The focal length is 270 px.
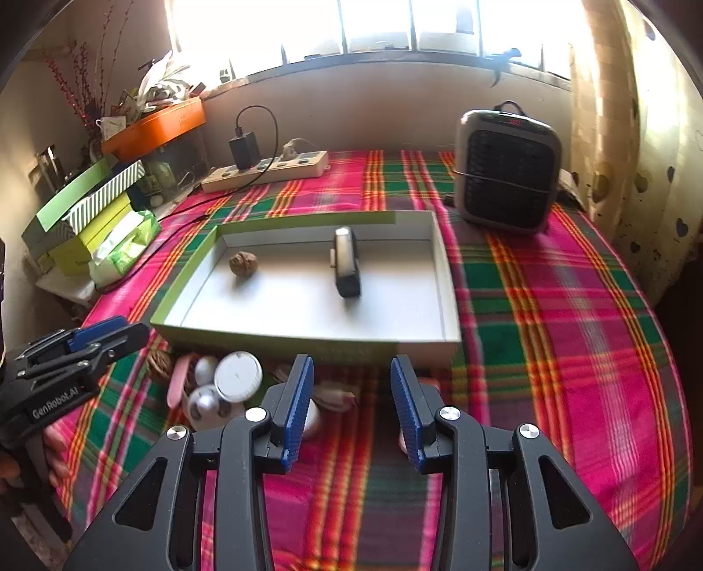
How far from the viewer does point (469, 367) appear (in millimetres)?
173

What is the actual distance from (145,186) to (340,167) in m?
0.487

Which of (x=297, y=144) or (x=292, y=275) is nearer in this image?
(x=292, y=275)

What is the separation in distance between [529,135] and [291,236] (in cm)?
27.2

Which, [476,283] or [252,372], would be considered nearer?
[252,372]

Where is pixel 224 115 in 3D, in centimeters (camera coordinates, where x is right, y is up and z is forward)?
(-30.5, 44.0, 50.3)

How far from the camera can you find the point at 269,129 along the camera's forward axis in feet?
1.733

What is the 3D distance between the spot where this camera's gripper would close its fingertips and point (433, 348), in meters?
0.056

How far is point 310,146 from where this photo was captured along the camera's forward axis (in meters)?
0.532

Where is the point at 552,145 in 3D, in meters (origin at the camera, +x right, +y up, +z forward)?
(0.196, 0.144, 0.175)

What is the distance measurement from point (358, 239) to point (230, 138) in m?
0.525

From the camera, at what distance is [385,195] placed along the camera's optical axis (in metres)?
0.349

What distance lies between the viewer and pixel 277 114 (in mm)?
503

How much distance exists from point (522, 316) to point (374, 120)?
0.490 m

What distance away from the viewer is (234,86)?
1.508 feet

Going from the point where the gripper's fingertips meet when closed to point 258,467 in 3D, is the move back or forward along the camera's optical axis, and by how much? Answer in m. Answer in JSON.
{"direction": "back", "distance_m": 0.067}

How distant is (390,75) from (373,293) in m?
0.476

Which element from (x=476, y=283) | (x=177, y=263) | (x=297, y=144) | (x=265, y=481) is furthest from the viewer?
(x=297, y=144)

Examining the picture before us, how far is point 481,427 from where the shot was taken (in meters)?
0.069

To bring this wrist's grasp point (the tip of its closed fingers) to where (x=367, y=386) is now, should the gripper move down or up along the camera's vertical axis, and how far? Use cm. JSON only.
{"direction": "down", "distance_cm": 2.5}

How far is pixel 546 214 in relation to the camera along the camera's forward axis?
224 millimetres

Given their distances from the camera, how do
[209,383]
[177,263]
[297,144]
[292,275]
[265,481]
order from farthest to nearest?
[297,144], [177,263], [292,275], [209,383], [265,481]

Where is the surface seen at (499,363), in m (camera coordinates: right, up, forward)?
(0.109, -0.050, 0.170)

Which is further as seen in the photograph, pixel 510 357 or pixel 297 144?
pixel 297 144

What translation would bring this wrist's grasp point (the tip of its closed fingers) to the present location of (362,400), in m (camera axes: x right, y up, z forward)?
(0.008, -0.033, 0.039)

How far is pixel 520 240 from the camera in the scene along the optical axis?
25.8cm

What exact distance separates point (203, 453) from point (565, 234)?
0.404m
